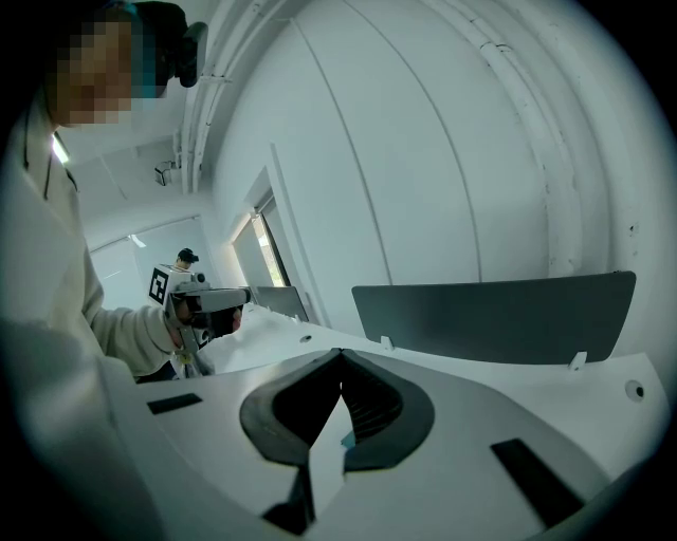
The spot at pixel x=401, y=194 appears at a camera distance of 45.6 centimetres.
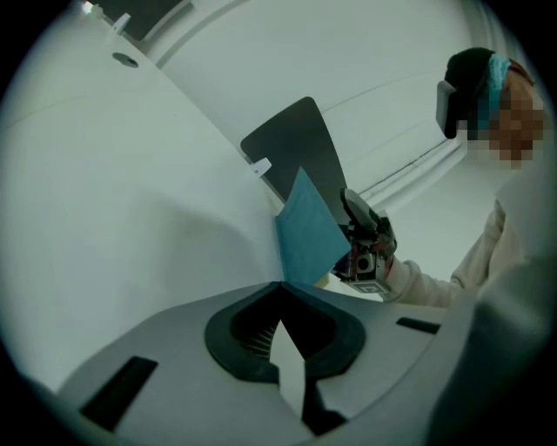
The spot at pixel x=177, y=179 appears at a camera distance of 13.3 centimetres.
